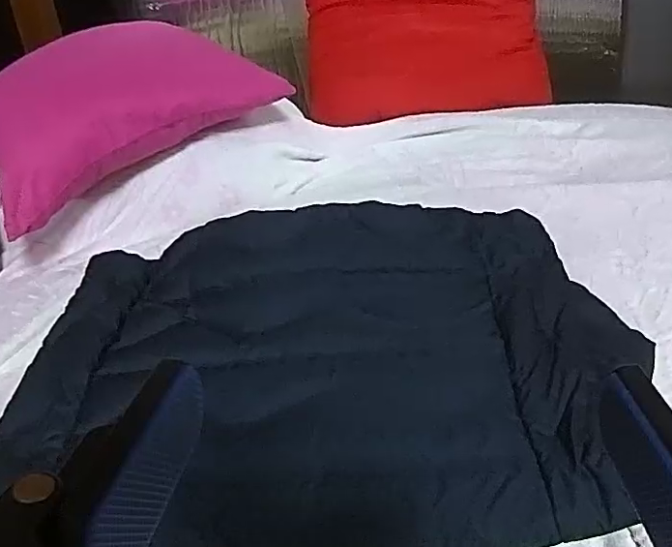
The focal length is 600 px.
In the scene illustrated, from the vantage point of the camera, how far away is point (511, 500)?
1.038ft

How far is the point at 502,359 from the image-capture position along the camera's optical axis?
0.396 m

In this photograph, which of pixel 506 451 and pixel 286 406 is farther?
pixel 286 406

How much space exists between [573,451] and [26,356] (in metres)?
0.513

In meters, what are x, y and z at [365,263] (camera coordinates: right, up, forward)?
(0.024, 0.008, 0.483)

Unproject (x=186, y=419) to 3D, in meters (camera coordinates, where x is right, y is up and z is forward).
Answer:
(-0.029, -0.029, 0.110)

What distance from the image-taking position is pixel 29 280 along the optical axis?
0.684m

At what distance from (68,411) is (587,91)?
1062mm

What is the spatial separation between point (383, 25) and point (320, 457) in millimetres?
746

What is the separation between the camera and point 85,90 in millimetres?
668

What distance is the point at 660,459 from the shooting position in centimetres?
8.0

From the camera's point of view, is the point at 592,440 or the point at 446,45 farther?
the point at 446,45

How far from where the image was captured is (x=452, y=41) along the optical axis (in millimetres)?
872

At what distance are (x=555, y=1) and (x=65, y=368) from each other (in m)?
0.989

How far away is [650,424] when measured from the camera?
0.087 meters

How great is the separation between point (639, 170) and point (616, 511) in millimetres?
484

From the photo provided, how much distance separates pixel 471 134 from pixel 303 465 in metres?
0.557

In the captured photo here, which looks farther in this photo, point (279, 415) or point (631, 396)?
point (279, 415)

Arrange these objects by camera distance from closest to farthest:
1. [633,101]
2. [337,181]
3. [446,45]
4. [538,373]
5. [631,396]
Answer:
[631,396]
[538,373]
[337,181]
[446,45]
[633,101]

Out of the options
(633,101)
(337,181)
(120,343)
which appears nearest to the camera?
(120,343)

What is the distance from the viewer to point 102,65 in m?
0.695

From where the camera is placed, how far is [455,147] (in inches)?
29.65

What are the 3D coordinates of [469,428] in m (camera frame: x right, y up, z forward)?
(0.082, -0.099, 0.359)
